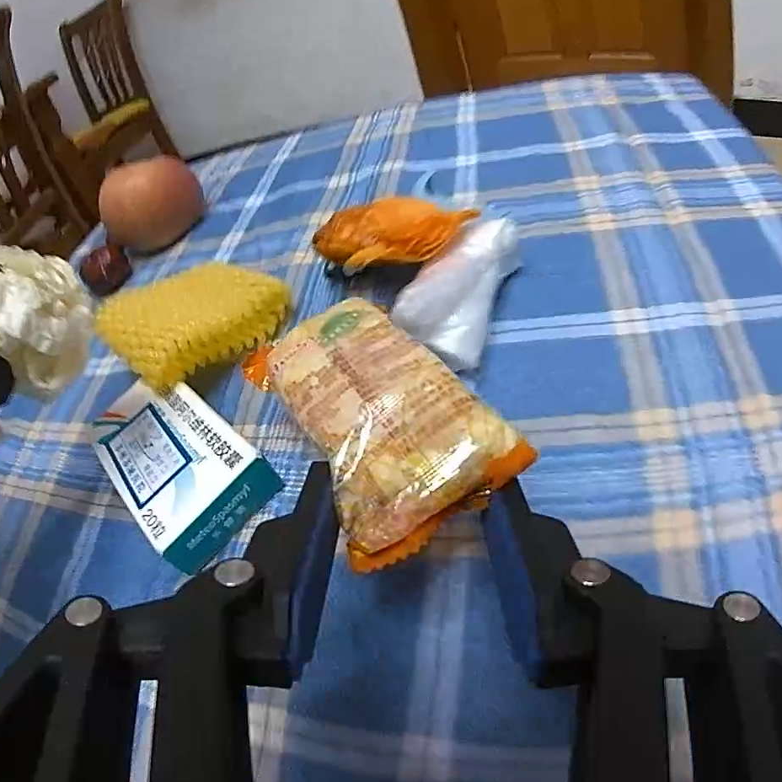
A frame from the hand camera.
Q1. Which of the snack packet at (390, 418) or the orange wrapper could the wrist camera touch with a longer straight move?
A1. the orange wrapper

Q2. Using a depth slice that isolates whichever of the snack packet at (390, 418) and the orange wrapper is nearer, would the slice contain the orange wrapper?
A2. no

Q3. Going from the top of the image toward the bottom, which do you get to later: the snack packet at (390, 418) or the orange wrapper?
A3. the snack packet

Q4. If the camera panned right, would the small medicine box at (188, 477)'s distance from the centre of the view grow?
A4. yes

